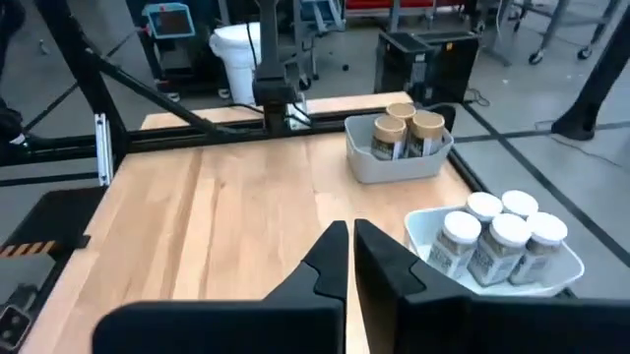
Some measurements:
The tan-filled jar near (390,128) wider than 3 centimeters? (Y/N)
Y
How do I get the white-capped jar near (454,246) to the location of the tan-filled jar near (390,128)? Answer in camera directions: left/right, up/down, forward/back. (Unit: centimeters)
left by 4.1, up by 18.1, forward by 18.2
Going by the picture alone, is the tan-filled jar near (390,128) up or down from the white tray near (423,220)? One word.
up
